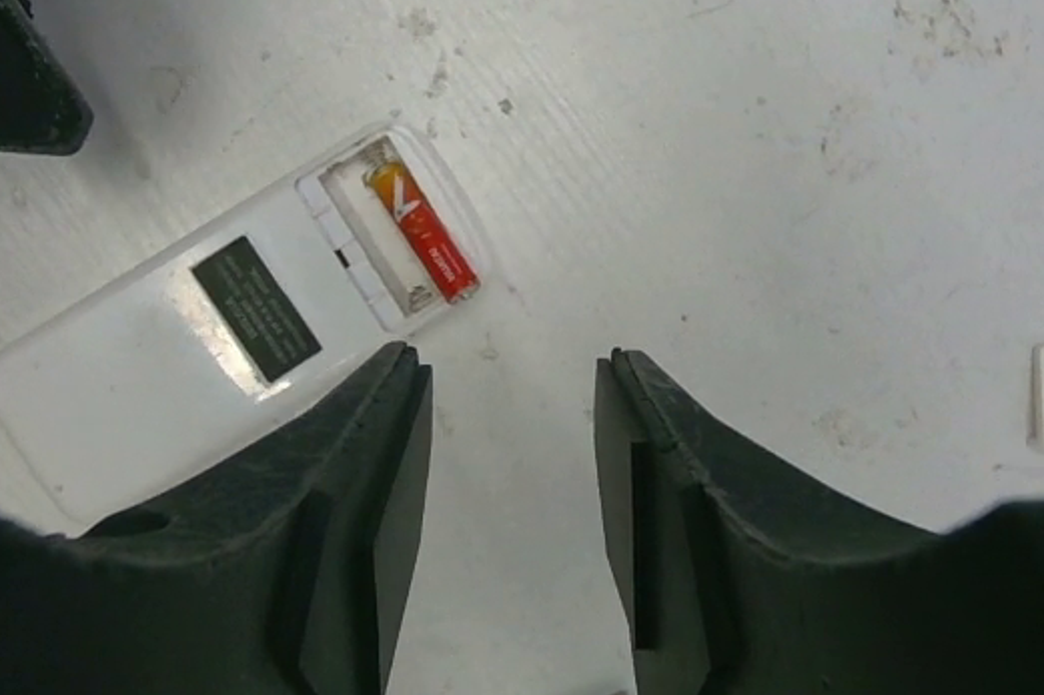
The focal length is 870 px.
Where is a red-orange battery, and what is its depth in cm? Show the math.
Pixel: (389, 181)
Opposite edges: (379, 164), (466, 294)
Size in pixels = √((466 − 379)² + (294 − 164)²) = 156 px
Physical size ≈ 4.4 cm
Distance from the camera = focal length × physical size ÷ size in pixels = 870 × 4.4 ÷ 156 = 24.5 cm
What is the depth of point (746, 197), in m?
0.261
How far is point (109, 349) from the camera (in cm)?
22.7
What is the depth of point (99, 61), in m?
0.240
